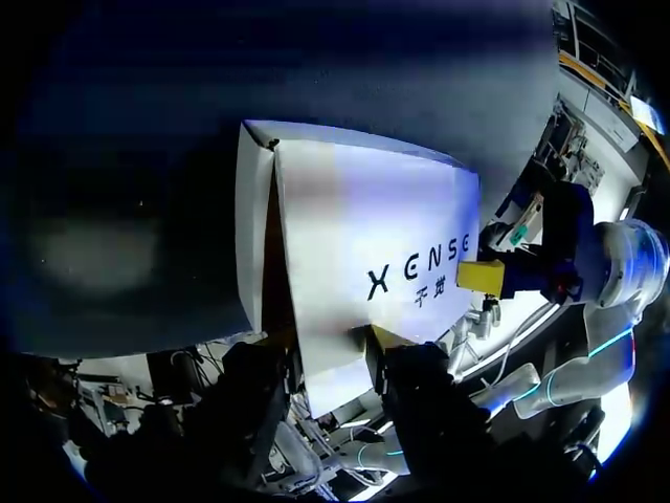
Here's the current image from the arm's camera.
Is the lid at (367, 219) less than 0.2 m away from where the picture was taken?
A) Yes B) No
A
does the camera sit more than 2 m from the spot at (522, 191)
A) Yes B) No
A
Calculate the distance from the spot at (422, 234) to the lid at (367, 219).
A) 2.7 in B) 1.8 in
B
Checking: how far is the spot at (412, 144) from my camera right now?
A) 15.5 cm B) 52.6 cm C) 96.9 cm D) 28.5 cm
A
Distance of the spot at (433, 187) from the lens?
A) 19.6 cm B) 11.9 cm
B
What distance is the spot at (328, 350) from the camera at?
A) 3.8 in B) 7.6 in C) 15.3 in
A
